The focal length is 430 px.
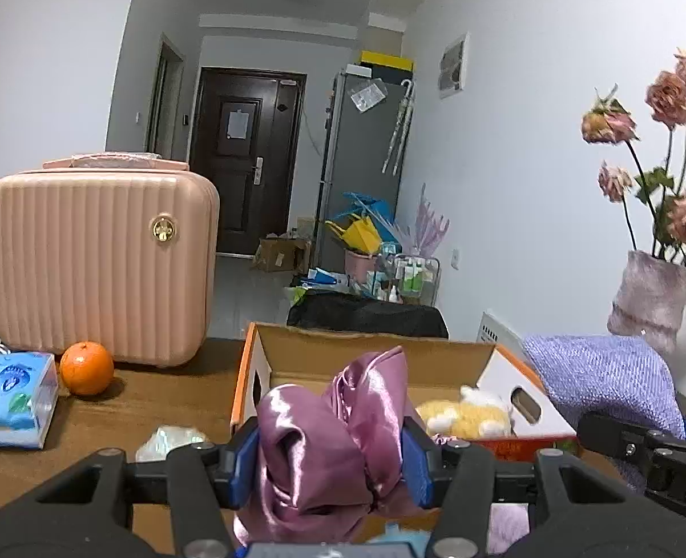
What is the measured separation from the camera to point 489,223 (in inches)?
65.52

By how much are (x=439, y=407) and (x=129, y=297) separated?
0.357 meters

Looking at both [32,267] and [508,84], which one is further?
[508,84]

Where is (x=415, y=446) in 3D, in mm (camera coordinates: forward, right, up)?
(117, 22, -49)

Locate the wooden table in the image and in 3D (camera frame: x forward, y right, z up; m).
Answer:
[152,396], at (0.425, -0.211, -0.126)

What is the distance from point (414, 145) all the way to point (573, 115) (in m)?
1.726

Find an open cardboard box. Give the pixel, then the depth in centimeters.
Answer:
(277, 353), 51.2 centimeters

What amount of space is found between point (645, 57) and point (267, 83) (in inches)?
166.36

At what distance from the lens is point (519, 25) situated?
1422 millimetres

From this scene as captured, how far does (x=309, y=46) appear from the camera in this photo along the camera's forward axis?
166.77 inches

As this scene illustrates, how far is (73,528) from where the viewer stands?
0.052 meters

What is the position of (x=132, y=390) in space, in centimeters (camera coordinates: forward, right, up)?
(42.8, -23.7, -12.2)

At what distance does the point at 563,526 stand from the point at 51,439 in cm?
41.6

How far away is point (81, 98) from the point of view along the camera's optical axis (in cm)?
217.0

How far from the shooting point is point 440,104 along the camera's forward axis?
234.0 centimetres

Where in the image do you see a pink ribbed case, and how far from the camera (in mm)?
[100, 265], 431 mm

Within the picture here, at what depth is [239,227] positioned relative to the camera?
4.722 m

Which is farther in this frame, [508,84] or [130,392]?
[508,84]

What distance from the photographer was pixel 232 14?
12.539 feet

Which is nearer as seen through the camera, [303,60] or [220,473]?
[220,473]

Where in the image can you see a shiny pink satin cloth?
(329, 442)
